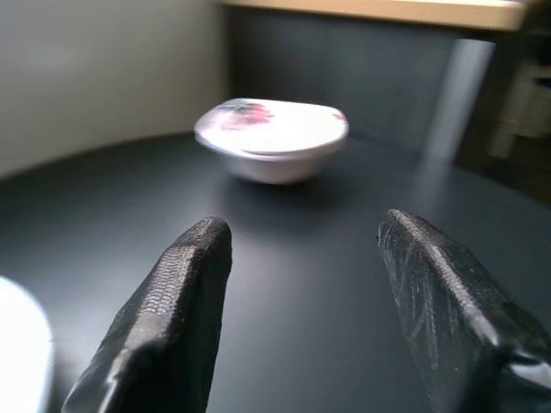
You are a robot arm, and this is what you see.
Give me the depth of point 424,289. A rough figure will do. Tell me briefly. Point 424,289 is at a depth of 7 cm.
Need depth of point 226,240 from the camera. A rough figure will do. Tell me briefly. Looking through the camera, point 226,240 is about 10 cm away.
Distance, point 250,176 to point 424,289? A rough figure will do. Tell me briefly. Between point 250,176 and point 424,289, the distance is 30 cm.
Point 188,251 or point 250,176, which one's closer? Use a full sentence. Looking at point 250,176 and point 188,251, what sits nearer the lens is point 188,251.
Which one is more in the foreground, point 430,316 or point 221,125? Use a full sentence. Out of point 430,316 and point 221,125, closest to the camera is point 430,316.
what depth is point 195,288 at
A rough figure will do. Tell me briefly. The camera depth at point 195,288 is 7 cm.
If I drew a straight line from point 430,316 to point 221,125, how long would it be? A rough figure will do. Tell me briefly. From point 430,316 to point 221,125 it is 37 cm.
